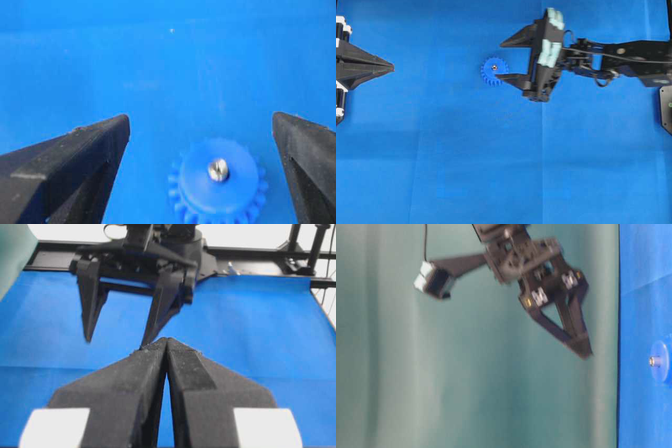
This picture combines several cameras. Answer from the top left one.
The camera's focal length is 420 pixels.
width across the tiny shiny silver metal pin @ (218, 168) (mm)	12
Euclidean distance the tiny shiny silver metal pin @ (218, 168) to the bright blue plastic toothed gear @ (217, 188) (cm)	1.1
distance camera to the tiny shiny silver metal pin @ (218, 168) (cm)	24.9
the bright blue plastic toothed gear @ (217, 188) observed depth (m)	0.248
